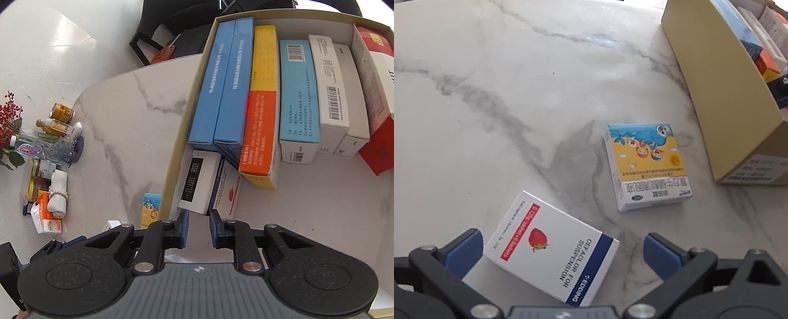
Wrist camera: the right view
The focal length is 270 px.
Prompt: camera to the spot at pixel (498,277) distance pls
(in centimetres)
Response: It's about 18.8 centimetres away.

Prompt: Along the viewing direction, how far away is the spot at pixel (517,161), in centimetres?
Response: I'd say 23.9 centimetres.

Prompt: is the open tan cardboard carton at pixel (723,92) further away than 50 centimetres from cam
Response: No.

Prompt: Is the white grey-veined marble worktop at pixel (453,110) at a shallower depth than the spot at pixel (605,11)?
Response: Yes.

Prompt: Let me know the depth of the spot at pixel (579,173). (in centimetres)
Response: That's 24.5 centimetres.

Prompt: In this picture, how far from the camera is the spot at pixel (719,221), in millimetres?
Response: Around 246 millimetres.

